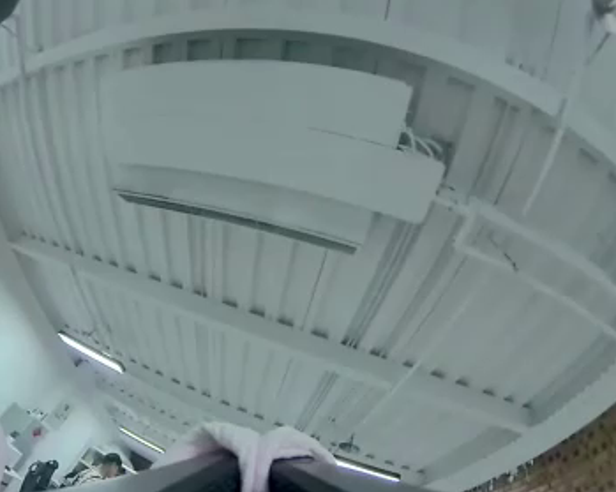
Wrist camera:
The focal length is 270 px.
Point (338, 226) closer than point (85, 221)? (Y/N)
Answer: Y
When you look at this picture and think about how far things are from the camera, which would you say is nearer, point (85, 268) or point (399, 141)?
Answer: point (399, 141)
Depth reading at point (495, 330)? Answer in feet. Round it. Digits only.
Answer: 5
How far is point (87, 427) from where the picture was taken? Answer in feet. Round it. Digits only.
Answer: 10
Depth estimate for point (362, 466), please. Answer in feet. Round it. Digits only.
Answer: 6
